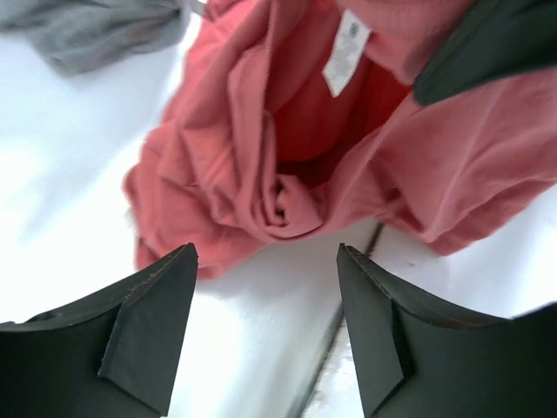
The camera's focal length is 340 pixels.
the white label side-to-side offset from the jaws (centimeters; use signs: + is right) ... 3.6
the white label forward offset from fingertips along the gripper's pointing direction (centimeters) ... 6.3
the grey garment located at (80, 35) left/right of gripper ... left
